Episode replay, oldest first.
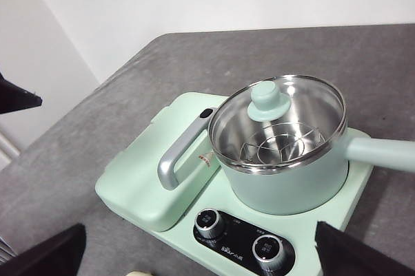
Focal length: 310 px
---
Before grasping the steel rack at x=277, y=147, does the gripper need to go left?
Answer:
Nope
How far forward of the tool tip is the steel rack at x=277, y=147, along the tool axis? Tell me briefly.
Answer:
Still 24.8 centimetres.
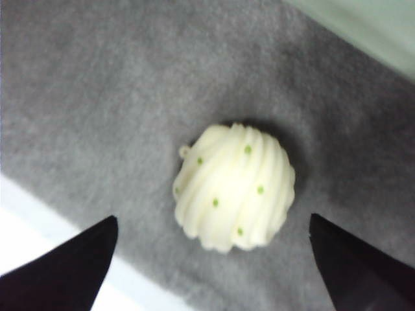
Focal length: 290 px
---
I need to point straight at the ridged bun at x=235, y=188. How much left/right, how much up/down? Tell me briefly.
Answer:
Correction is 0.8 centimetres to the right and 1.5 centimetres up.
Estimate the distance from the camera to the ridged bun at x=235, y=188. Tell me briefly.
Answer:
Maybe 12.1 centimetres.
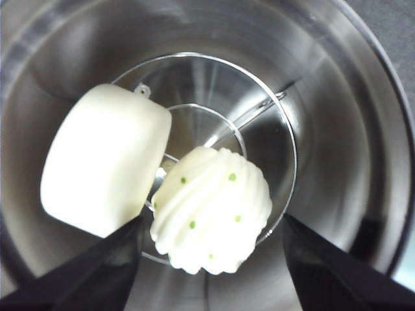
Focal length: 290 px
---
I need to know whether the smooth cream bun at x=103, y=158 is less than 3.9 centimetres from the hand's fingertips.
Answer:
Nope
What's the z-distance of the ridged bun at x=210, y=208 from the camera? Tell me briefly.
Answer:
Close to 11.6 centimetres.
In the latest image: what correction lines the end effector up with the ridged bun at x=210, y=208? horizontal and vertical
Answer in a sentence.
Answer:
The offset is 0.2 centimetres to the left and 1.0 centimetres up.
